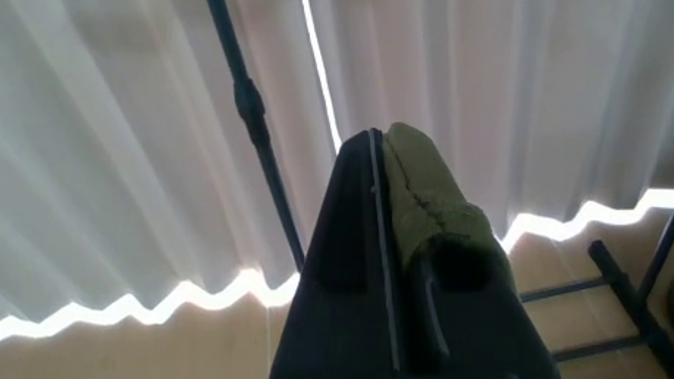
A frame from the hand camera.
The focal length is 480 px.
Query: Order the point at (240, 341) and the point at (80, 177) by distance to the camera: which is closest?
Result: I'd say the point at (80, 177).
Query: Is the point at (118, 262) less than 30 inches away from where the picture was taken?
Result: no
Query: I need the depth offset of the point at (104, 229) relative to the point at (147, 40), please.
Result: That's about 12.4 inches.
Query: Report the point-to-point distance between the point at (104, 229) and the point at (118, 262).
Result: Estimated: 4.8 inches.
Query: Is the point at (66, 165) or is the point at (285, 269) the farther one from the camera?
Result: The point at (285, 269) is the farther one.
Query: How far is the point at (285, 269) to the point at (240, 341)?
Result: I get 8.5 inches.
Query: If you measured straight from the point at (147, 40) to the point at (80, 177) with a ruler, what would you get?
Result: Approximately 14.9 inches.
